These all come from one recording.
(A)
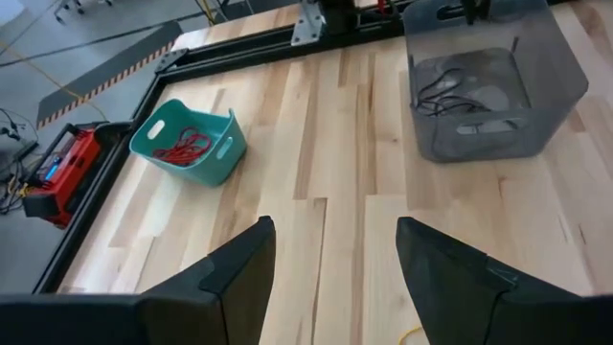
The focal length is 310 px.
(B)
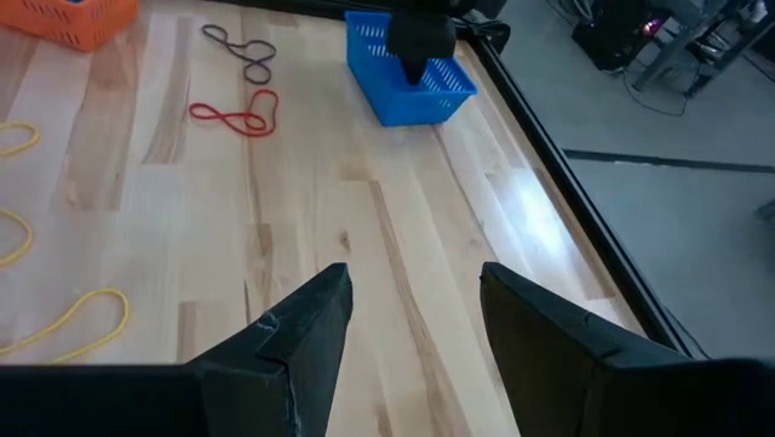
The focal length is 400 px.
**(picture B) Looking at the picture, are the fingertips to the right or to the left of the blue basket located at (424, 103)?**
left

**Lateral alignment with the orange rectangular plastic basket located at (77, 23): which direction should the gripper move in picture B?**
left

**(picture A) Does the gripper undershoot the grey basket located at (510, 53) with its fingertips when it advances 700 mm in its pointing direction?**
no

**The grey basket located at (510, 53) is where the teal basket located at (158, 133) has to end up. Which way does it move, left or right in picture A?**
right

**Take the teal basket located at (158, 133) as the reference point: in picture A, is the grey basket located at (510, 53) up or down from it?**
up

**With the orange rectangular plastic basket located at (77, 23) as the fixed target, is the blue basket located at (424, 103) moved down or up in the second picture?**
up

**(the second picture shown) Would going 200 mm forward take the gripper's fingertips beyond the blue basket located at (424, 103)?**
no

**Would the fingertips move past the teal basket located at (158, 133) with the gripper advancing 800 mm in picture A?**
yes

